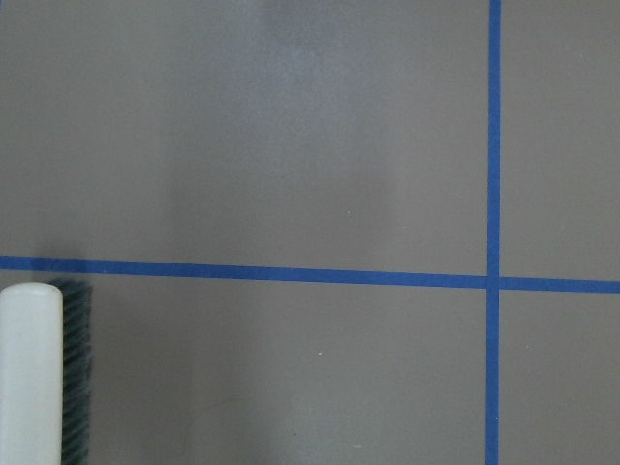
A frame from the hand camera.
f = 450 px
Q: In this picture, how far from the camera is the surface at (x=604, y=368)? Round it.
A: 0.35 m
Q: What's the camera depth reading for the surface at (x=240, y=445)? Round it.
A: 0.33 m
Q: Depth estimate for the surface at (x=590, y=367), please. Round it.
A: 0.35 m
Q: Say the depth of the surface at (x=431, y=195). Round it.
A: 0.35 m
